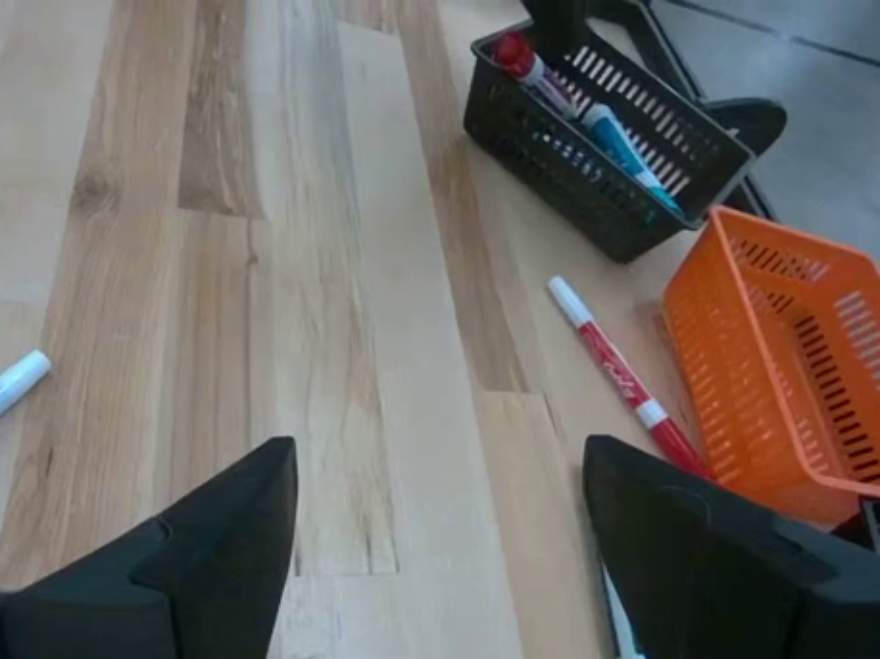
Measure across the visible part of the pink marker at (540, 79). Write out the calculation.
True span ≈ 6.0 cm
Edges: (500, 39), (576, 115)
Apparent span = √((576 − 500)² + (115 − 39)²) = 107 px
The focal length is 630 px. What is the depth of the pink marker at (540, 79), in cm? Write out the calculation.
Distance from the camera = focal length × true span / apparent span = 630 × 6.0 / 107 = 35.3 cm
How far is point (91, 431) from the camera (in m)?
0.218
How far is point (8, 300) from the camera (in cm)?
23.4
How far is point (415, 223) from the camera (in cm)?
32.7
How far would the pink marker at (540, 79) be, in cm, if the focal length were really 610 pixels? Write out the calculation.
Distance from the camera = focal length × true span / apparent span = 610 × 6.0 / 107 = 34.2 cm
